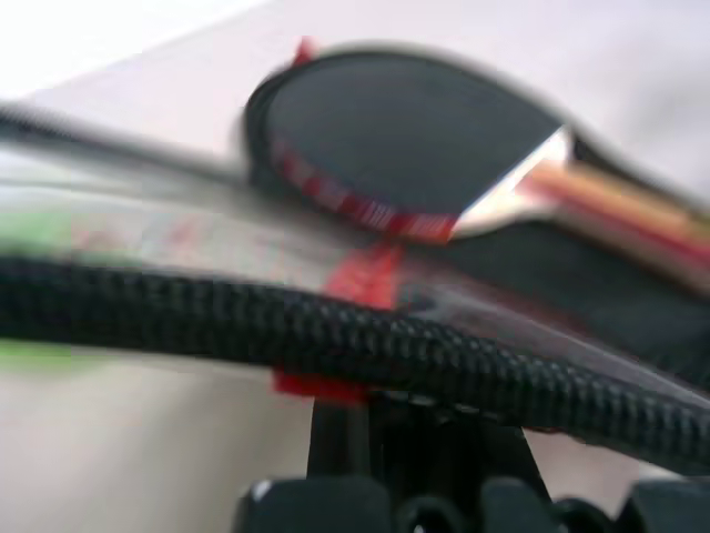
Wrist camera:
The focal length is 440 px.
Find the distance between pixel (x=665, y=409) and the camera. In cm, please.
7 cm.
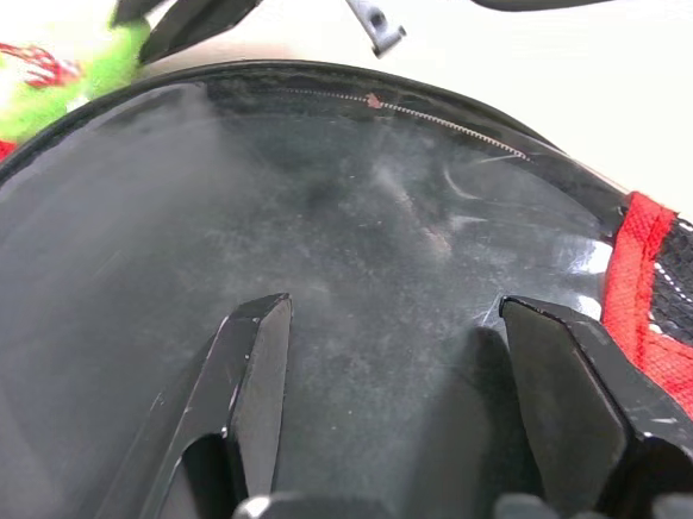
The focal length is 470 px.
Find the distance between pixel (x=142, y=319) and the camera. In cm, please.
12 cm.
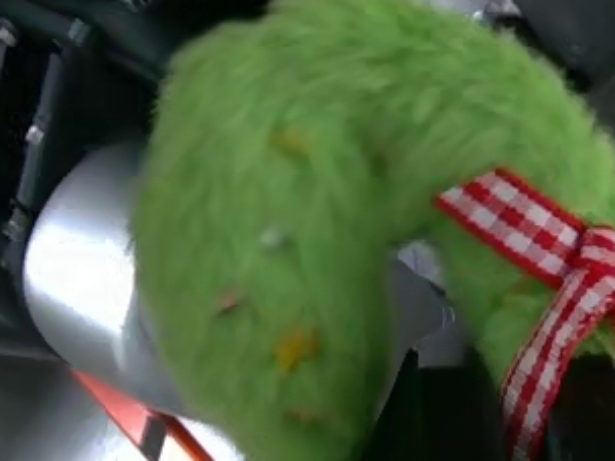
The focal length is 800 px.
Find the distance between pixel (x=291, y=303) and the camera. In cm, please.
9 cm.
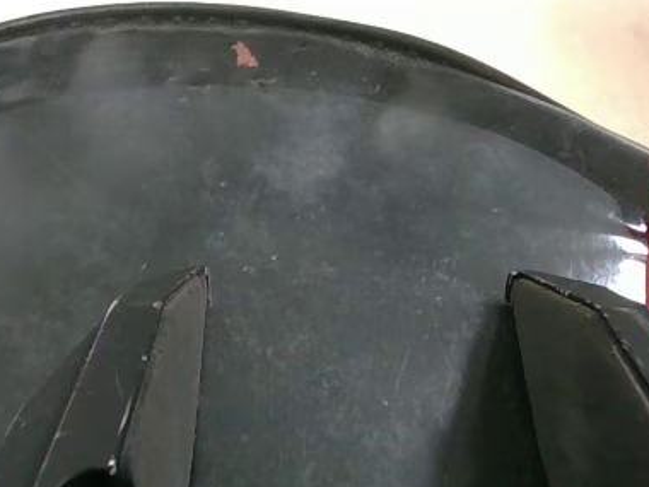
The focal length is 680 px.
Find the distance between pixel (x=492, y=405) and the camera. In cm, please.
10 cm.
